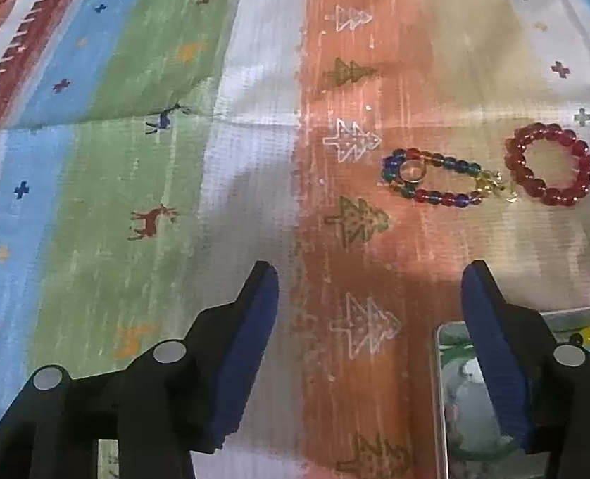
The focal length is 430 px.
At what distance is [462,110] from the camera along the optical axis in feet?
1.01

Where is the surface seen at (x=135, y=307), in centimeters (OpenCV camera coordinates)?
(-10.3, 4.6, 26.5)

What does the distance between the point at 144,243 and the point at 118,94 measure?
0.15 metres

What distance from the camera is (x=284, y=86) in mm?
329

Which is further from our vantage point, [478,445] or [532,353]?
[478,445]

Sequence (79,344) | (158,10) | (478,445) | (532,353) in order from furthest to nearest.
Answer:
1. (158,10)
2. (79,344)
3. (478,445)
4. (532,353)

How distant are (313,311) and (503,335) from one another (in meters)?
0.18

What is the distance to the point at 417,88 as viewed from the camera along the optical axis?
320 mm

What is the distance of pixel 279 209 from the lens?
0.939 feet

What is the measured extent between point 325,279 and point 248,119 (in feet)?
0.45

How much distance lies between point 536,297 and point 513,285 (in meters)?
0.02

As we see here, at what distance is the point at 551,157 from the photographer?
282 mm

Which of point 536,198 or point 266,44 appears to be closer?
point 536,198

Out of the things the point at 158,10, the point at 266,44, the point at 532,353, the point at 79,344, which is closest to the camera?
the point at 532,353

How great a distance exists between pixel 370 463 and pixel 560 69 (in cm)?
35.3

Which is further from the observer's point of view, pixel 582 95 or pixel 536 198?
pixel 582 95

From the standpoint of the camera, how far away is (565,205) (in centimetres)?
26.8

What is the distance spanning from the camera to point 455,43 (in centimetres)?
33.6

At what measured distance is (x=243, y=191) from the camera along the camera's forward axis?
293 millimetres

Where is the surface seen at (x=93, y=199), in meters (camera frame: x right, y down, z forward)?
(-0.153, -0.024, 0.300)

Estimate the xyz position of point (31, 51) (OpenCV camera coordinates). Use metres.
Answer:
(-0.307, -0.189, 0.388)

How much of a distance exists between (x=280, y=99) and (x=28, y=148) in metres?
0.23

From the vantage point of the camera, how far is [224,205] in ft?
0.95
